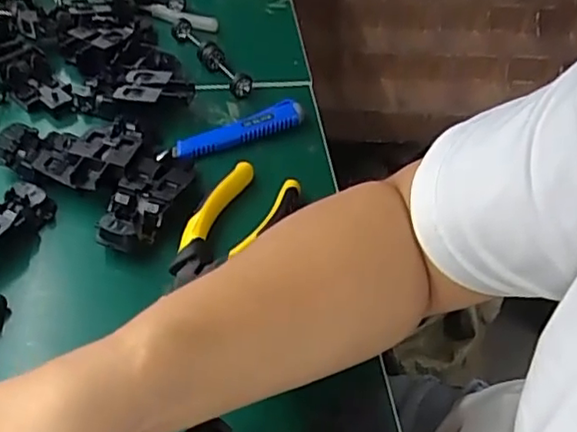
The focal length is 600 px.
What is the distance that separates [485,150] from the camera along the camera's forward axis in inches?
11.98

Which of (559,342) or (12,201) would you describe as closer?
(559,342)

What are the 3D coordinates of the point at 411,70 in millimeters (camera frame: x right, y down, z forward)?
(183, -216, 965)

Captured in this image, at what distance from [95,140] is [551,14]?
85.7 cm

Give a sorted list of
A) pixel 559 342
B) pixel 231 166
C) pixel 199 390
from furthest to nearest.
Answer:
pixel 231 166 → pixel 559 342 → pixel 199 390

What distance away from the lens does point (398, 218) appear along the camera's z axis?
0.327 meters

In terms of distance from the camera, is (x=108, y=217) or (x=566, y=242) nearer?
(x=566, y=242)

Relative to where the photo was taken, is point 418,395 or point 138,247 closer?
point 138,247

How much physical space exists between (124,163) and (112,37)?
16.3cm

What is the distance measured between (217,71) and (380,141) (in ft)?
1.319

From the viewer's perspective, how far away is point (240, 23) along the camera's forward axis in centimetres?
64.2

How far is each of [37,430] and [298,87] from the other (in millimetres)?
412

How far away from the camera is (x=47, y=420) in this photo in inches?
7.47

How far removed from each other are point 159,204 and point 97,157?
62 millimetres

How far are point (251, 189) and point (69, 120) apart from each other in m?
0.171

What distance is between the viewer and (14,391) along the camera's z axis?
0.649 feet

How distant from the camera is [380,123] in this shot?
0.858 m

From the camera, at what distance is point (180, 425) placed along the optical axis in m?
0.244

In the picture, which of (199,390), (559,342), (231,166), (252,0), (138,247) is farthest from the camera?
(252,0)

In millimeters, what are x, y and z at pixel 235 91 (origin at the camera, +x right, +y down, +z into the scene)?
(-47, -103, 523)

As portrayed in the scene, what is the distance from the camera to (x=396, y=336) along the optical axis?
0.334 meters

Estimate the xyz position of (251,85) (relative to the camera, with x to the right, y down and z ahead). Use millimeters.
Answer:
(-34, -108, 524)

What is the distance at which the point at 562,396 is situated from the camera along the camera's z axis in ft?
0.861
